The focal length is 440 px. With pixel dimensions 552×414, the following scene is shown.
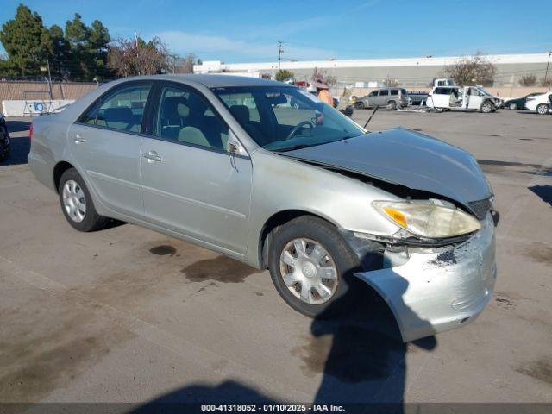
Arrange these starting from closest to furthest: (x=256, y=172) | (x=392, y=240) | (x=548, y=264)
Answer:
1. (x=392, y=240)
2. (x=256, y=172)
3. (x=548, y=264)

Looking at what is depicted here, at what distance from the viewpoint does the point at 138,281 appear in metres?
3.77

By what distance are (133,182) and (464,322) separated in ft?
9.81

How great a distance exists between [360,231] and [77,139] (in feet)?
10.7

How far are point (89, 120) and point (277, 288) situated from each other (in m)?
2.76

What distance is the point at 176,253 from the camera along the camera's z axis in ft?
14.4

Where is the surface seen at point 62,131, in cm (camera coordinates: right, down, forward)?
(-230, -81, 471)

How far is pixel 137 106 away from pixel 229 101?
1.04 meters

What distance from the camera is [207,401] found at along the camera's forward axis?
2402mm

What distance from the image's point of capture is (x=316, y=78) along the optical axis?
5034 cm

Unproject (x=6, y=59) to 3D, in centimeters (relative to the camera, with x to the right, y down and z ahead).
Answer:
(-2913, -1589, 4731)

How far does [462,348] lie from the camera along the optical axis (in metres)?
2.90

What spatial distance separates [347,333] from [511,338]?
1119 mm

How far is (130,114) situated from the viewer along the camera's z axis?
4.22 m

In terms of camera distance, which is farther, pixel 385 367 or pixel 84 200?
pixel 84 200

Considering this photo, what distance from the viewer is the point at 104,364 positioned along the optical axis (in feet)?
8.86

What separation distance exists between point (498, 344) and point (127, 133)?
351cm

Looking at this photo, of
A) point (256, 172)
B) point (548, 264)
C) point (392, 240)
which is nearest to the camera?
point (392, 240)

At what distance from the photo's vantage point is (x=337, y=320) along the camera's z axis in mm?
3178

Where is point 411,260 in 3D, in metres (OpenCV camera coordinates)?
(0.82, 0.33, 2.65)

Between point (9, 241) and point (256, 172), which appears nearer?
point (256, 172)

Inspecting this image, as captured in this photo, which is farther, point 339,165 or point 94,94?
point 94,94

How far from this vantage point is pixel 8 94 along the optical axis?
966 inches
